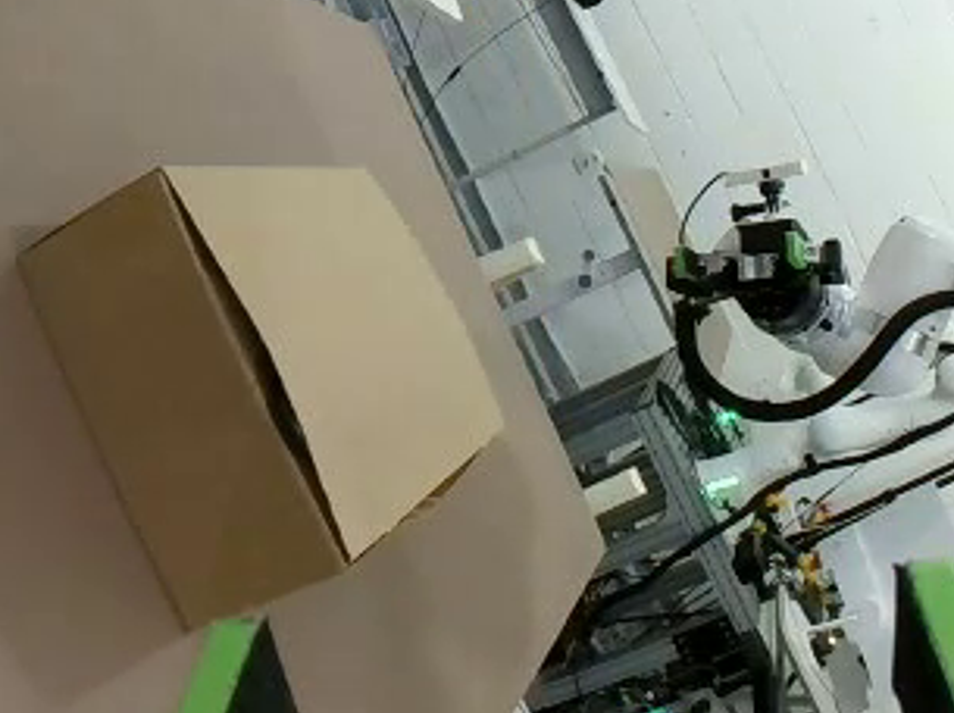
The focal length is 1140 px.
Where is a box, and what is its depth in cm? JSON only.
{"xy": [258, 336], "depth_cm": 45.0}
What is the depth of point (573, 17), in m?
3.44
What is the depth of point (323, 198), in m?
0.58
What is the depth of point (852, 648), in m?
2.68
